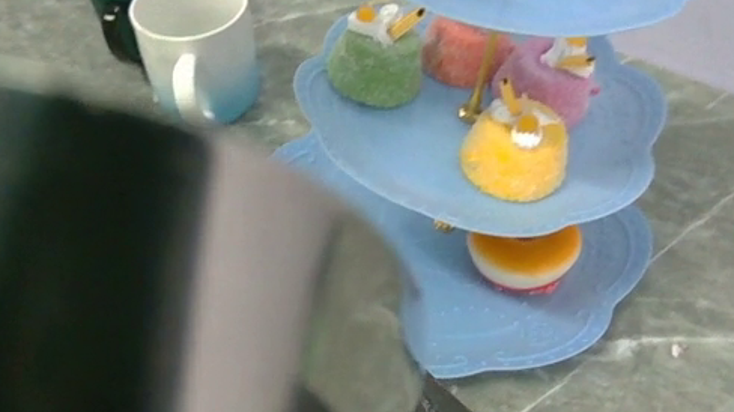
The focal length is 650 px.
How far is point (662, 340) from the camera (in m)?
0.40
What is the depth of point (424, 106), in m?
0.38
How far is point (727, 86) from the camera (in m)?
0.53
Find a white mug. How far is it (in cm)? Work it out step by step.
Position in the image: (190, 8)
Endpoints: (141, 57), (254, 38)
Span in pixels = √((254 - 141)² + (57 - 38)²) = 115 px
Real span ≈ 8.4 cm
Depth = focal length × real span / span in pixels = 650 × 8.4 / 115 = 47.5 cm
